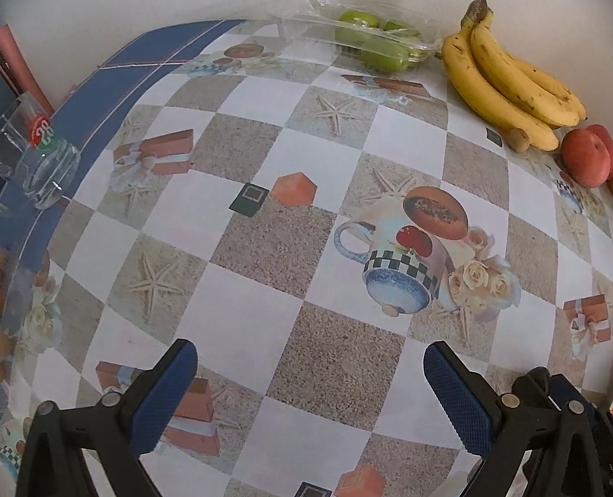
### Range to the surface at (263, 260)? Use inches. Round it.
7 inches

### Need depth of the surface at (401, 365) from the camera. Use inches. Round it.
6 inches

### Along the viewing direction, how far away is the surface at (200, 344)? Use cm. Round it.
15 centimeters

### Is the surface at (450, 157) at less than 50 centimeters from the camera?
yes

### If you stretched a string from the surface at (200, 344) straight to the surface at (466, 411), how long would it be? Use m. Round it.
0.14 meters

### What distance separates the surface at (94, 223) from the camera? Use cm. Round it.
18 centimeters

